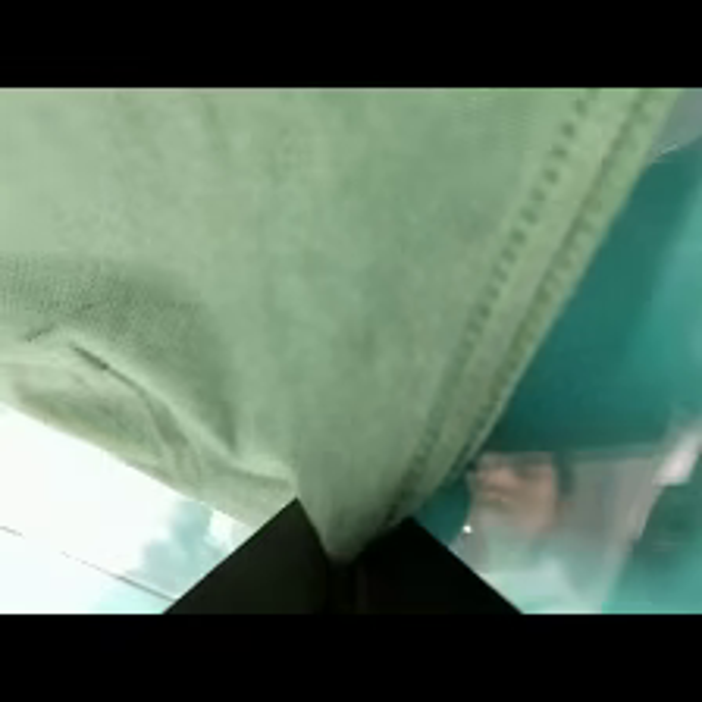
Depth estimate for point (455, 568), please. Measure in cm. 12 cm
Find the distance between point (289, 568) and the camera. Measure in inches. 5 in
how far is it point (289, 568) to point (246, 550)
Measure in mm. 12 mm
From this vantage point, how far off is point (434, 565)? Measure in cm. 12 cm
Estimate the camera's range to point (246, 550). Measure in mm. 126 mm
